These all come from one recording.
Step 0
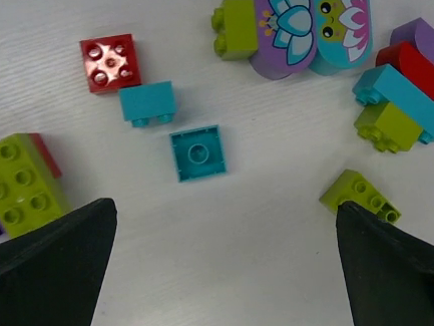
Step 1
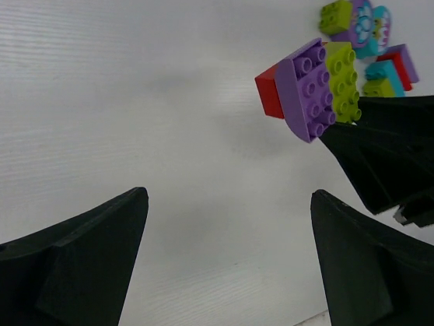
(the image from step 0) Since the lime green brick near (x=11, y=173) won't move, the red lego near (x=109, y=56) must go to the left in the image to meet it.
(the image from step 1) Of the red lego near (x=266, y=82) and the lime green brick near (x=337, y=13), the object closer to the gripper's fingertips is the red lego.
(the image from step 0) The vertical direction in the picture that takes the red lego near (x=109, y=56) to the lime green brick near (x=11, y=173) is down.
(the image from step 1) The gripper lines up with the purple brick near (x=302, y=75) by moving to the right.
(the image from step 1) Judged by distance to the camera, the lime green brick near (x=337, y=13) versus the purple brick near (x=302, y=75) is farther.
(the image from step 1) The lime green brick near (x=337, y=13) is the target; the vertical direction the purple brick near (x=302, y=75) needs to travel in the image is up.
